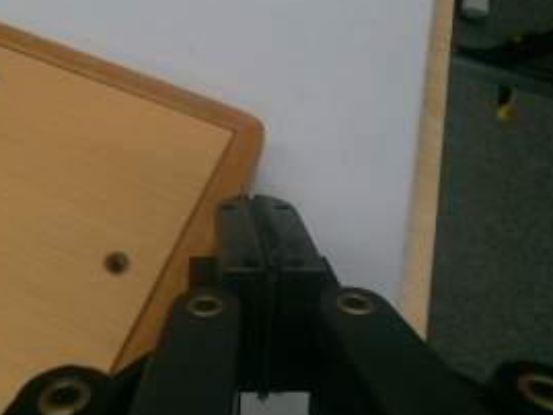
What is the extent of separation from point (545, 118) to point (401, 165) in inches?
41.21

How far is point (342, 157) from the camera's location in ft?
0.532

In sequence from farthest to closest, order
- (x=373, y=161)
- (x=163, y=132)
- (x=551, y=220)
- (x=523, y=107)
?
(x=523, y=107)
(x=551, y=220)
(x=373, y=161)
(x=163, y=132)

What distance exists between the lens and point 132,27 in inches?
6.80

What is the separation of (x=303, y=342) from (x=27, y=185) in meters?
0.091

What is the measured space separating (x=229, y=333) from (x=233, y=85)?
124mm

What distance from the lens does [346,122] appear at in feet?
0.557

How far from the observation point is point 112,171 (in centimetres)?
12.9

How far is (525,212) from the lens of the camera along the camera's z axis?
916 millimetres

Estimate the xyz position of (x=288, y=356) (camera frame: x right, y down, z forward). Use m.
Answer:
(0.002, 0.025, 0.077)

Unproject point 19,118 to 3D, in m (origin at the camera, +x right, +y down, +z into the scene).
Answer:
(-0.083, -0.029, 0.133)

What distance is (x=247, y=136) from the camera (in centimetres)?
15.1

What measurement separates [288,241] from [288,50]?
0.119m

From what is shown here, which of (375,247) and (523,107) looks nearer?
(375,247)

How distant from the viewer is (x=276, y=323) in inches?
2.99

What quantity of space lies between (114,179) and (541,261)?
0.912 m

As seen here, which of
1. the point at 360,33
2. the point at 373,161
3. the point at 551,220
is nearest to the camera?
the point at 373,161

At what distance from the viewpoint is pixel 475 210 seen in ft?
2.929

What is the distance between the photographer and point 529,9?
3.871 ft

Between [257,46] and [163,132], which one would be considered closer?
[163,132]

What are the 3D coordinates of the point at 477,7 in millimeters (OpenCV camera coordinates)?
(465, -471, 1110)

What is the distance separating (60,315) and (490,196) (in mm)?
934
